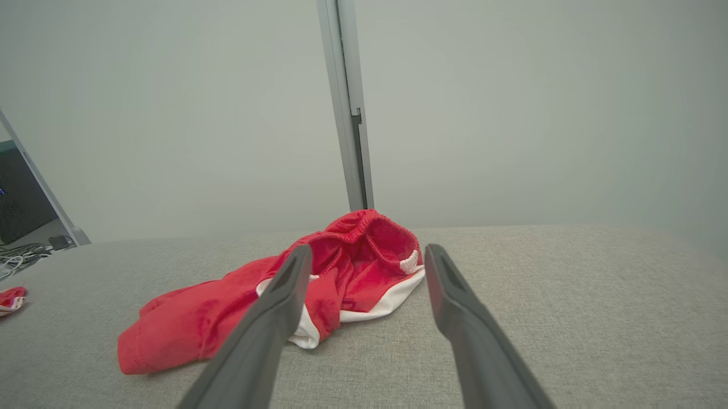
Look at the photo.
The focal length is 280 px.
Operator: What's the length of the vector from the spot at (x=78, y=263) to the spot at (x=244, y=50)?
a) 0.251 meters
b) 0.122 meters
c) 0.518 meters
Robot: c
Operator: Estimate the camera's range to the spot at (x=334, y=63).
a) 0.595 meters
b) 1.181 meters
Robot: a
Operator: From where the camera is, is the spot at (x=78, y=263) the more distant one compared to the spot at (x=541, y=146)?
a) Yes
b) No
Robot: b
